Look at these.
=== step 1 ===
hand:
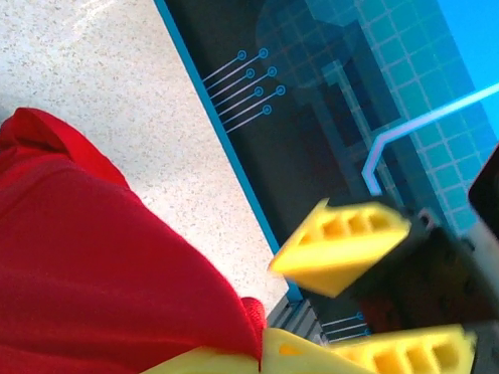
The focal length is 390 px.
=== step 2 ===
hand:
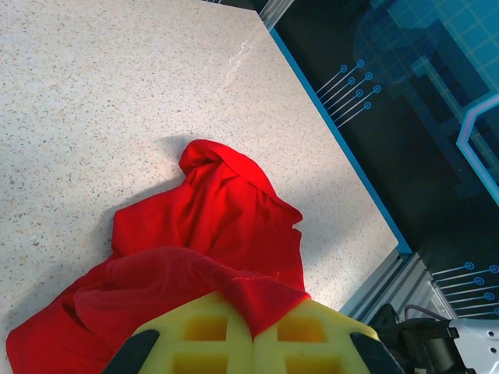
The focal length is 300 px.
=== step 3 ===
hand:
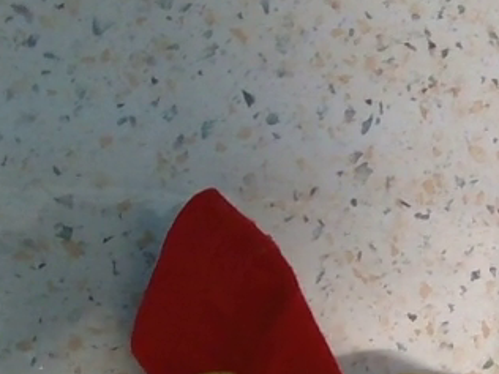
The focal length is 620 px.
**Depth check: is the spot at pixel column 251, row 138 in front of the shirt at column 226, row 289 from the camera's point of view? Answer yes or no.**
No

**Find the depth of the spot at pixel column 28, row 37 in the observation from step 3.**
0.115 m

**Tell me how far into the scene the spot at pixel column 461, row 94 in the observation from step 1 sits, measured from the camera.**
0.595 m

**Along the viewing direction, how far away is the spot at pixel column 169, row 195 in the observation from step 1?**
0.552 m

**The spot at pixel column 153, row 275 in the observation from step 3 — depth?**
0.114 m

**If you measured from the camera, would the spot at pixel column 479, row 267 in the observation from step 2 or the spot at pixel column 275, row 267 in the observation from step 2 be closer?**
The spot at pixel column 275, row 267 in the observation from step 2

